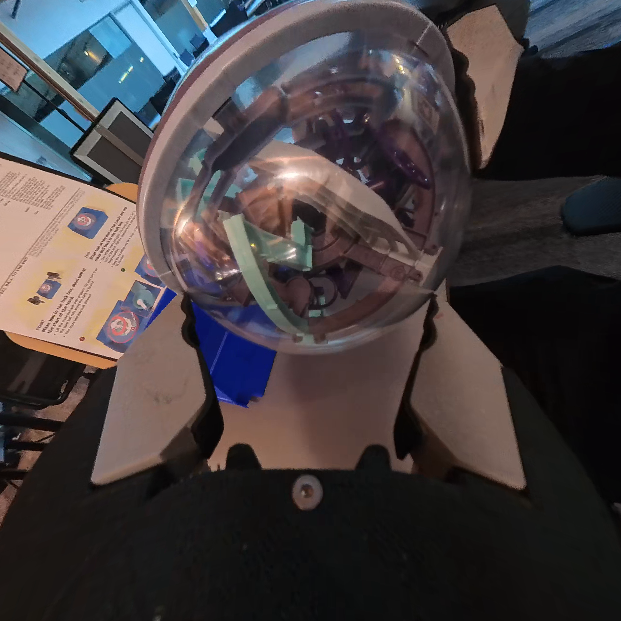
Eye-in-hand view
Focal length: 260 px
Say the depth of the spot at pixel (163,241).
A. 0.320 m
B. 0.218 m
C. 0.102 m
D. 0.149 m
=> C.
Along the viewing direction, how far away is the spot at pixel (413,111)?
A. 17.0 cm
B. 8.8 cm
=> B.
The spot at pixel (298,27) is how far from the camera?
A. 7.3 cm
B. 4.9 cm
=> A.
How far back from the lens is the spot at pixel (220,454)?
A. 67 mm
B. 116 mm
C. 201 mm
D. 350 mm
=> D.
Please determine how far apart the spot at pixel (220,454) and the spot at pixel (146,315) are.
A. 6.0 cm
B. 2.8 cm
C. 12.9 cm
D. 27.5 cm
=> D.
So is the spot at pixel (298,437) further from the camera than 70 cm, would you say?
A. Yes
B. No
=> B.
